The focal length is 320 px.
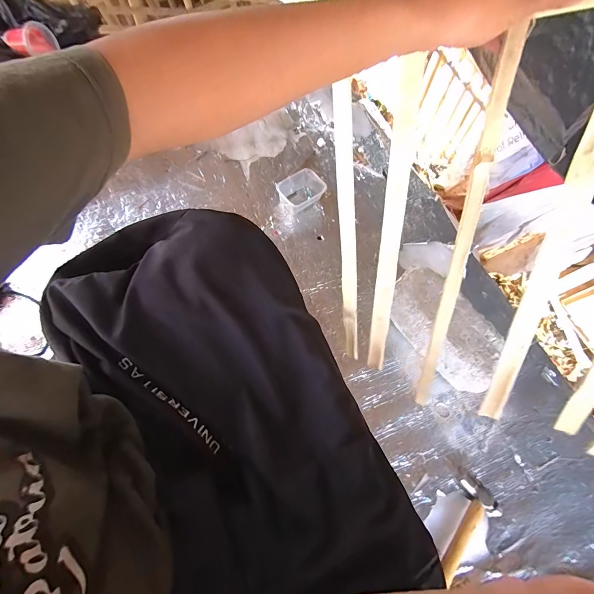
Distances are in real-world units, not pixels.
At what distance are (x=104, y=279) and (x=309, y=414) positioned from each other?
334mm

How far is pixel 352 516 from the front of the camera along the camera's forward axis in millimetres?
366

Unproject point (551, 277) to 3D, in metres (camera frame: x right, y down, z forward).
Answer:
(0.987, -0.079, 1.243)

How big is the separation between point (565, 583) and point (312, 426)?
0.865ft

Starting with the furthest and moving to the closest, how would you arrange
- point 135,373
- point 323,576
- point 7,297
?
point 7,297, point 135,373, point 323,576

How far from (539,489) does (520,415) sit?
12.1 cm

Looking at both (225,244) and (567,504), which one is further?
(567,504)

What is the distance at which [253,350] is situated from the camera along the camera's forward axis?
1.456 ft

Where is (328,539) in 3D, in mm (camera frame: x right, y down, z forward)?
(33, 258, 348)

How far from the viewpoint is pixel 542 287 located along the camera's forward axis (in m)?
1.29

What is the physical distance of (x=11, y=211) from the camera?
0.19 m

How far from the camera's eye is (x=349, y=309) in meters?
0.52

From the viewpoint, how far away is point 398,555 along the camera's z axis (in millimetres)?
350

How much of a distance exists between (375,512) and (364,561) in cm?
5.1

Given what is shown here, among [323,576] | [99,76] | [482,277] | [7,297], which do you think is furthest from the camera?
[482,277]

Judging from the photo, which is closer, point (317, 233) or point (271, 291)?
point (271, 291)

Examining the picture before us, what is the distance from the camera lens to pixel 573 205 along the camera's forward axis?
955 mm

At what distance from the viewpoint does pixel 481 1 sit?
236mm

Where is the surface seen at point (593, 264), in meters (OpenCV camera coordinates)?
(1.057, -0.117, 1.143)

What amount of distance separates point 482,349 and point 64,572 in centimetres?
60.3

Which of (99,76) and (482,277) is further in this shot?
(482,277)

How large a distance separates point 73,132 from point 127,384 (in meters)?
0.31

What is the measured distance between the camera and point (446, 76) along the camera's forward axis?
1.43 metres
